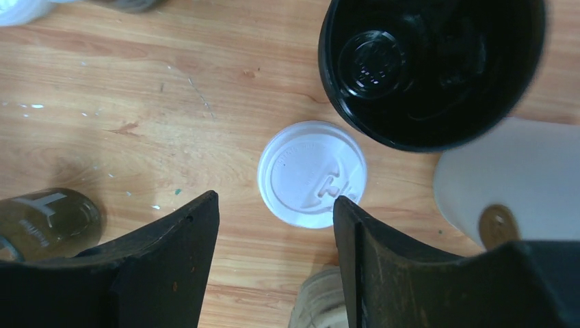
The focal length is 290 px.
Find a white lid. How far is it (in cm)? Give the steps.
Position in the image: (312, 164)
Edge pixels: (269, 209), (352, 138)
Size in pixels = sqrt((352 - 269)^2 + (209 - 138)^2) = 109 px
True size: about 9.2 cm
Depth = focal length * true size / size in pixels = 290 * 9.2 / 109 = 24.5 cm
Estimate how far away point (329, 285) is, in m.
0.207
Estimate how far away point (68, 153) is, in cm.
24.8
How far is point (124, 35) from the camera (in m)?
0.227
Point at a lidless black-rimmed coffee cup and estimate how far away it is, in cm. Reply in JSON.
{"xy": [427, 61], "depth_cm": 18.0}
